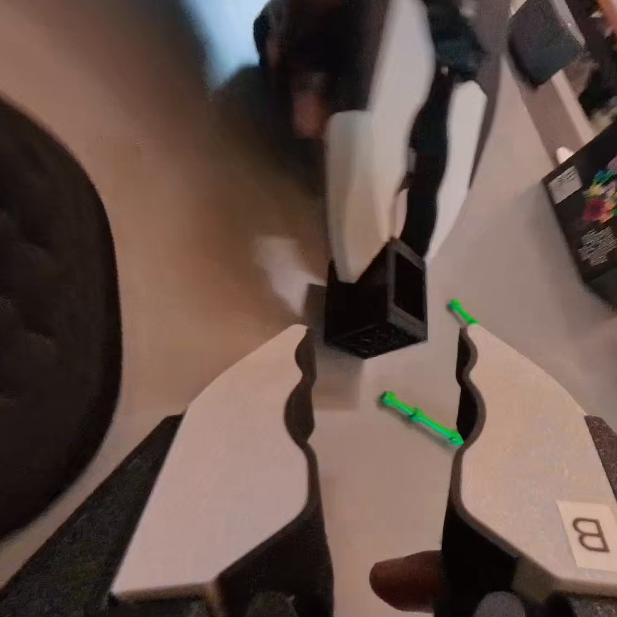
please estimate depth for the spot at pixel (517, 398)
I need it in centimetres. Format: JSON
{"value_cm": 8.9}
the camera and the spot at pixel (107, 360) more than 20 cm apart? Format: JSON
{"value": false}
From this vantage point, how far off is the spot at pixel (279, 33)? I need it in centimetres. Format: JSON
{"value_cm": 21.8}
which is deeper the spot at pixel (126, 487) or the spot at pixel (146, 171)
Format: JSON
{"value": "spot at pixel (146, 171)"}
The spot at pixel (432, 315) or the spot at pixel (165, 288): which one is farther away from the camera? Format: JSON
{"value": "spot at pixel (432, 315)"}
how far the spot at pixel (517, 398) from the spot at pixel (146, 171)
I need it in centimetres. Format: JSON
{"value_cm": 14.9}
